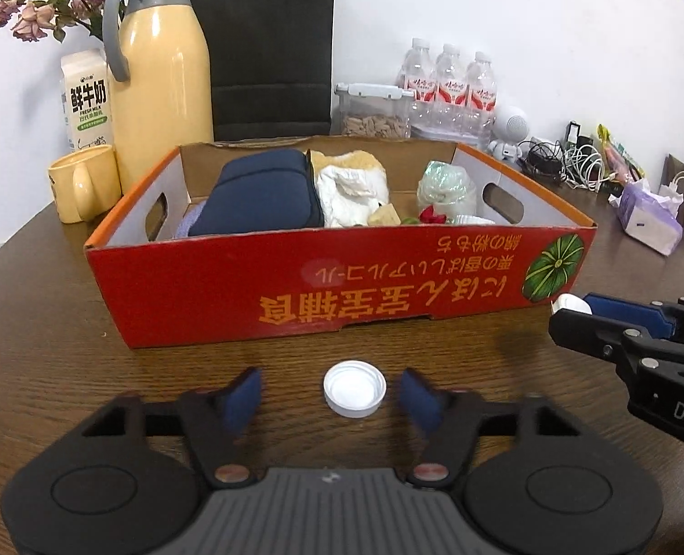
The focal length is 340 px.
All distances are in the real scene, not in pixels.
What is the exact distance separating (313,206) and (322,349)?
0.258ft

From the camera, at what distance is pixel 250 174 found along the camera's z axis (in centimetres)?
20.3

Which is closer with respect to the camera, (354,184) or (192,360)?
(192,360)

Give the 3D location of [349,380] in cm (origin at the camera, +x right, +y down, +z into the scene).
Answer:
(0.4, 5.0, 15.8)

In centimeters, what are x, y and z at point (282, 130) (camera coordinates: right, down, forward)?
(-8.9, -22.5, 48.0)

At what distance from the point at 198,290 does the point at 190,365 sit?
0.046 meters

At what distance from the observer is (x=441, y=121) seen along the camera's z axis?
1.784 ft

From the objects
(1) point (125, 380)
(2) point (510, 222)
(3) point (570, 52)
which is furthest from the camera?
(3) point (570, 52)

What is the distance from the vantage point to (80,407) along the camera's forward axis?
13.3 centimetres

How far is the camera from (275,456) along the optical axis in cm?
13.1

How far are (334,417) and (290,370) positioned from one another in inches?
1.45

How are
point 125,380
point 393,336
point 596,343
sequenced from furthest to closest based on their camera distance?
point 393,336
point 125,380
point 596,343

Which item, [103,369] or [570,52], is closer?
[103,369]

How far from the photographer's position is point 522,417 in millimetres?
77

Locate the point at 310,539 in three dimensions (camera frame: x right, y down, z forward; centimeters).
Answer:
(-0.5, 4.1, 4.1)

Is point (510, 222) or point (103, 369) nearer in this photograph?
point (103, 369)

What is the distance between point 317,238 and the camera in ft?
0.504

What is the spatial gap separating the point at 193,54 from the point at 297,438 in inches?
16.44

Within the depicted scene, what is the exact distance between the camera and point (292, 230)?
0.489ft

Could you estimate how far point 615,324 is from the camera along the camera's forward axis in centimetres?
11.0

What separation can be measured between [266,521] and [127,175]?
0.435 m

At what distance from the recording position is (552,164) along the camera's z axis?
1.881ft

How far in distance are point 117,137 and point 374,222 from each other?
34.6cm
